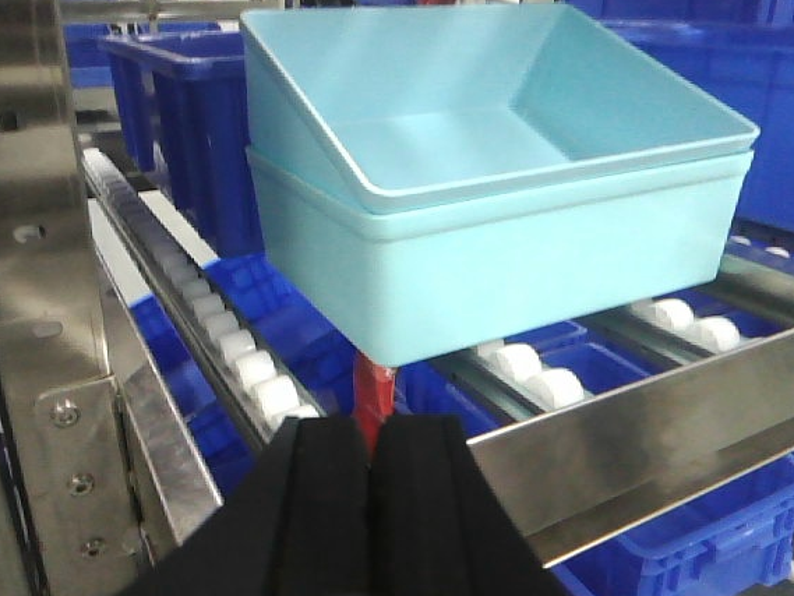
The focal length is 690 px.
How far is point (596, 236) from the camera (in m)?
0.441
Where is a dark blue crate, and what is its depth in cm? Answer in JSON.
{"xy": [659, 574], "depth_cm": 80.2}
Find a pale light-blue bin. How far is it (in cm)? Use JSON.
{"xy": [398, 109], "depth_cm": 59.6}
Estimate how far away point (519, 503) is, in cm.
36.2
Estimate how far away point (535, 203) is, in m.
0.403
